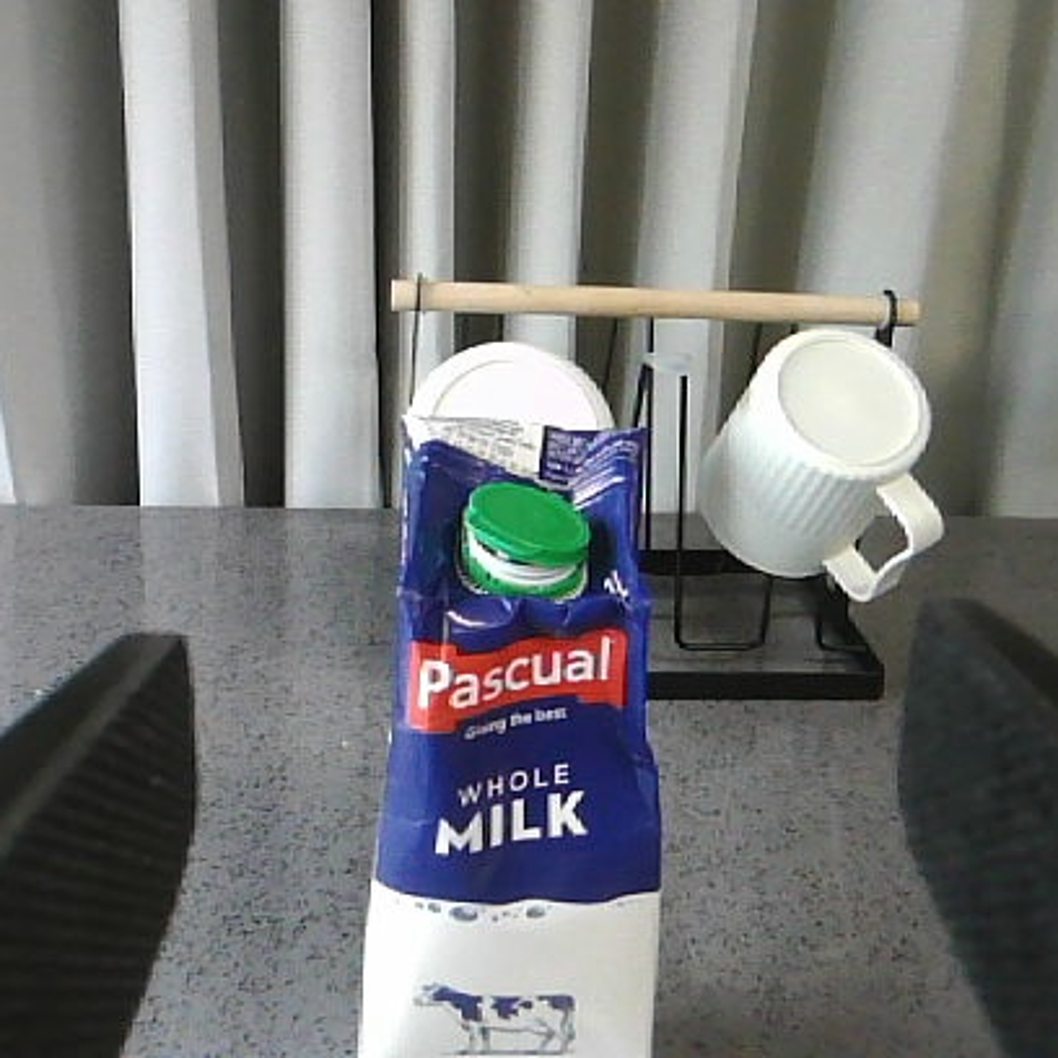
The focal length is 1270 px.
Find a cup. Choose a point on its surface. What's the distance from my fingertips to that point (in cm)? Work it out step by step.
Where the fingertips would meet: at (570, 747), depth ≈ 11.6 cm
Cup: at (820, 442), depth ≈ 52.9 cm
Forward = object depth - fingertip depth = 52.9 - 11.6 = 41.3 cm
Right of the fingertips ≈ 10.2 cm
Down from the fingertips ≈ -0.9 cm
Straight-line distance = √(forward² + right² + down²) = √(41.3² + 10.2² + (-0.9)²) = 42.6 cm
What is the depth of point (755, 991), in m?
0.423
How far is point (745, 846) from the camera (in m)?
0.493
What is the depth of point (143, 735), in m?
0.102
